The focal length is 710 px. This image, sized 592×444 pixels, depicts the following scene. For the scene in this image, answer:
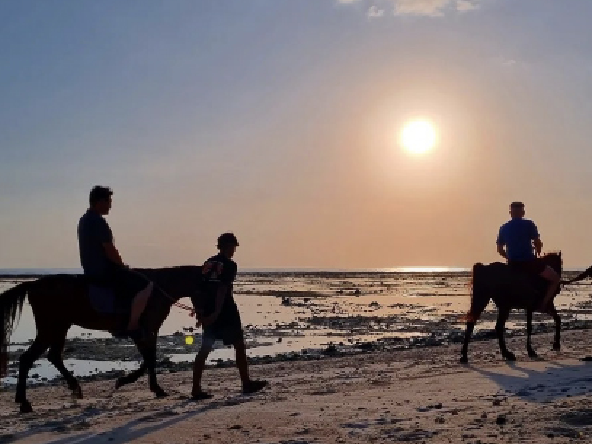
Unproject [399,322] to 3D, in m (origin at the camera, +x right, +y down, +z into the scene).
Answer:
(3.66, 3.57, 25.04)

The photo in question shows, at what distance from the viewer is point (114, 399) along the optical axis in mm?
9310

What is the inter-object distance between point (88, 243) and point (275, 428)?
343 centimetres

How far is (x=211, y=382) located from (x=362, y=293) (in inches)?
1553

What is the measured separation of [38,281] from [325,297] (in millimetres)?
35066

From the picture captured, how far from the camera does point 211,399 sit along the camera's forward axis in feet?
28.8

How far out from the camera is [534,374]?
9.27m

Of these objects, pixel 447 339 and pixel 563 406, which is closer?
pixel 563 406

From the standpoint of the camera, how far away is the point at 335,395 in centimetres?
844

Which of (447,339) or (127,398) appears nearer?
(127,398)

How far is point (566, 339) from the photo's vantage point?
1515cm

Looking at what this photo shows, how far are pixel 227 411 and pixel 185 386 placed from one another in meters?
3.01

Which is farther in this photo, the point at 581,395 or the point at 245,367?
the point at 245,367

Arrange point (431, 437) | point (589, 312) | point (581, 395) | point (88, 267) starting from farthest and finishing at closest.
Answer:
1. point (589, 312)
2. point (88, 267)
3. point (581, 395)
4. point (431, 437)

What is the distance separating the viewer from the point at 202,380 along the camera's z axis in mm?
11089

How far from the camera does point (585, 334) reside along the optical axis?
53.4ft

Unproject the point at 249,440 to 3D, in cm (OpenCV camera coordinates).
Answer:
(-40, 190, 621)

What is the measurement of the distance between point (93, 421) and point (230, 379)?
3740 millimetres

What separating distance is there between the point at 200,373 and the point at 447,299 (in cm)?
3396

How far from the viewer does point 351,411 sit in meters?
7.27

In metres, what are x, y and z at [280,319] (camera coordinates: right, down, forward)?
(-0.59, 3.67, 26.81)

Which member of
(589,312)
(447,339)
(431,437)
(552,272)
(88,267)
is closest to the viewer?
(431,437)

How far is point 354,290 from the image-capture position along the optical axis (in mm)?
54708
